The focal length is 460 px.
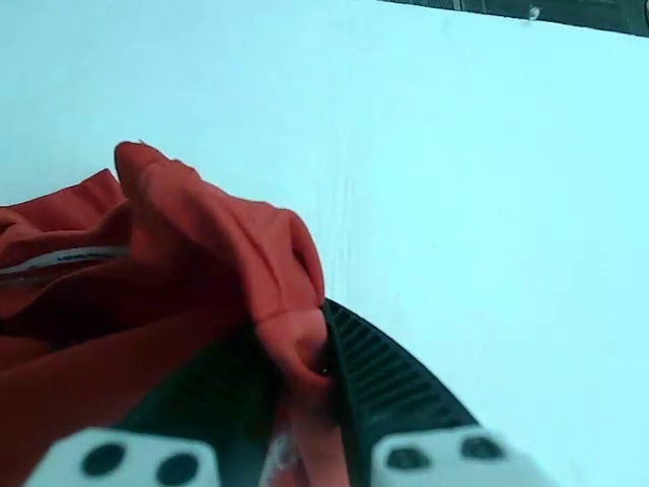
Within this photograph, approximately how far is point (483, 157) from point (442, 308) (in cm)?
11.0

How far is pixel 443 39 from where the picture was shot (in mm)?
338

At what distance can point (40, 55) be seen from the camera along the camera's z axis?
28.3 centimetres

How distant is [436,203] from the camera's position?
0.954ft

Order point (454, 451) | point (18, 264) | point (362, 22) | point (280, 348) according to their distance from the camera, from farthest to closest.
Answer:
point (362, 22)
point (18, 264)
point (280, 348)
point (454, 451)

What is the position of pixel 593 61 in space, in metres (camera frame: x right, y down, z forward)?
(0.200, -0.141, 0.354)

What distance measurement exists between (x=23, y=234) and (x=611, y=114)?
384mm

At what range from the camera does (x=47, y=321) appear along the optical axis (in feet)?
0.658

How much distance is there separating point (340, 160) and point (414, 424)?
8.82 inches

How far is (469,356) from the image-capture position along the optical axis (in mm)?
261

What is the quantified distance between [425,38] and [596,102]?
0.136 m

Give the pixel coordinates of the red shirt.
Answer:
[203,263]

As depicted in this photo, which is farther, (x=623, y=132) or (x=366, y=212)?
(x=623, y=132)

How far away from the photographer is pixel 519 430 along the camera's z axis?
0.823 feet

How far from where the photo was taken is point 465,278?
277mm

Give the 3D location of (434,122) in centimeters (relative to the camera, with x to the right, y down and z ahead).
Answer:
(6.8, -8.3, 31.2)

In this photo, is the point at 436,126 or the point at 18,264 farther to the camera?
the point at 436,126

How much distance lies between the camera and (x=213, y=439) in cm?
8.0
